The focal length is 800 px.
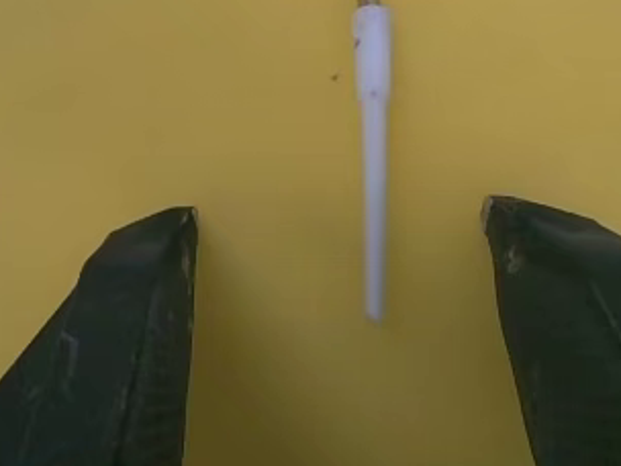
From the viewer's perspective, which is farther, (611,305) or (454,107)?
(454,107)

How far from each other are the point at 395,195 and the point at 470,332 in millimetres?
19

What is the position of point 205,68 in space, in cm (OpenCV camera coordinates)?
(-1.5, -2.3, 10.9)

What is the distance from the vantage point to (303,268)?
0.330 feet

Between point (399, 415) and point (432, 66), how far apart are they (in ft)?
0.151

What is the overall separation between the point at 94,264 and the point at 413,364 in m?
0.040

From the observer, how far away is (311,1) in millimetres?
111

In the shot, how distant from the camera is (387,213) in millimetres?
103

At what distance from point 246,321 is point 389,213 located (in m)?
0.023

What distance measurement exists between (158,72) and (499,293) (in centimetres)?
5.4

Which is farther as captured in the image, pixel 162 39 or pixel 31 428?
pixel 162 39

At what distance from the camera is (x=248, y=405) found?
0.096 metres

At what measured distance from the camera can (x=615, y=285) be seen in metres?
0.074

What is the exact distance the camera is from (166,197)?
0.339 ft

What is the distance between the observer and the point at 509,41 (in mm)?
109

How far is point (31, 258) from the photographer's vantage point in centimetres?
10.1

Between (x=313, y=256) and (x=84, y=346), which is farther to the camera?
(x=313, y=256)

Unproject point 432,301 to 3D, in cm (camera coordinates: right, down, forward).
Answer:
(1.5, 0.8, 10.0)

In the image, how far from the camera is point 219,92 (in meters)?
0.107

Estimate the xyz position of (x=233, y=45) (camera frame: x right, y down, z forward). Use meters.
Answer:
(-0.011, -0.026, 0.109)
